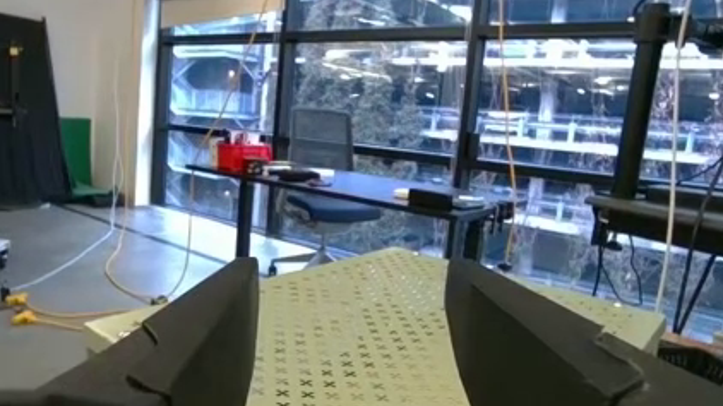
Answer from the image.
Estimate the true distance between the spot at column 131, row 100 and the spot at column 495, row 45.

roughly 317 cm

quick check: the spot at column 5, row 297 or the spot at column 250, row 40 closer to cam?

the spot at column 5, row 297

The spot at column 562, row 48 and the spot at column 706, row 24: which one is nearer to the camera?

the spot at column 706, row 24

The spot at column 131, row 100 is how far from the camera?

roughly 477 cm

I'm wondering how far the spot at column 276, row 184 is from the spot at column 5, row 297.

roughly 156 cm

